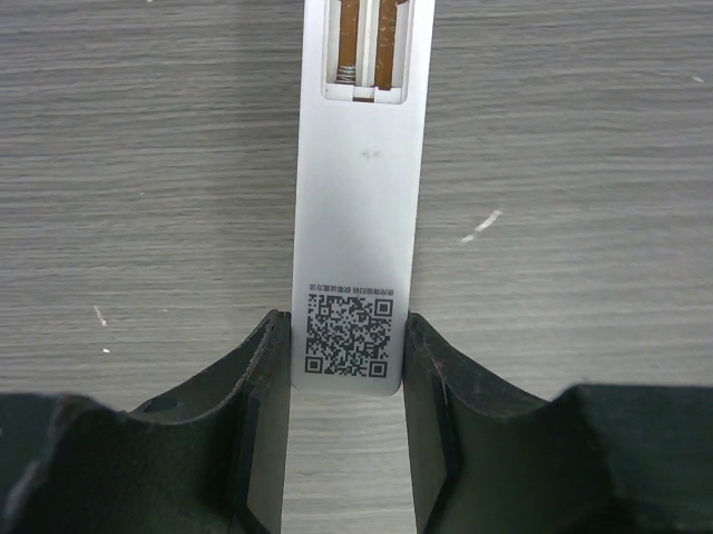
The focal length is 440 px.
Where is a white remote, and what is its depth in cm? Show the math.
Pixel: (368, 47)
Opposite edges: (297, 192), (417, 198)
Span in pixels = sqrt((417 - 297)^2 + (198 - 192)^2) = 120 px
Actual span ≈ 3.4 cm
Depth = focal length * actual span / span in pixels = 440 * 3.4 / 120 = 12.5 cm
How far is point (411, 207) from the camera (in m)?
0.124
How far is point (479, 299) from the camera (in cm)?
20.8
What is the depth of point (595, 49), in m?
0.188
